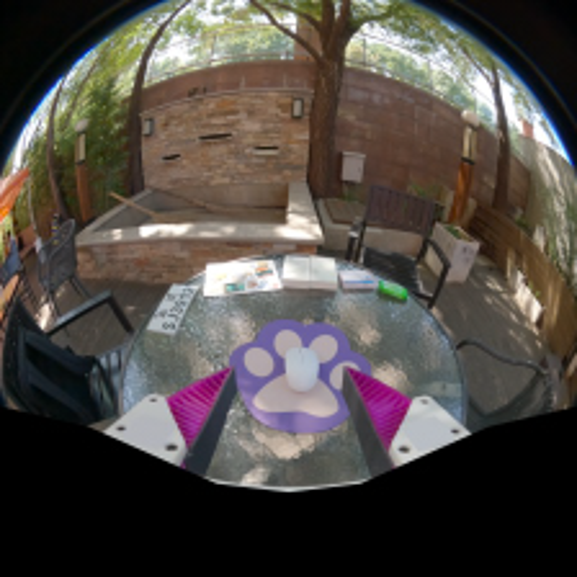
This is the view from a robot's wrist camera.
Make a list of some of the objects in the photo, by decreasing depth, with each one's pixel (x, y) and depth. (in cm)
1. small white box: [351, 163], 284.2 cm
2. tree: [137, 181], 277.7 cm
3. white planter box: [462, 253], 182.0 cm
4. black metal chair: [385, 207], 134.3 cm
5. white book: [349, 279], 63.0 cm
6. white book: [323, 274], 62.7 cm
7. white book: [294, 274], 62.0 cm
8. green object: [390, 289], 59.9 cm
9. purple paw mouse pad: [258, 364], 42.1 cm
10. white computer mouse: [302, 367], 37.2 cm

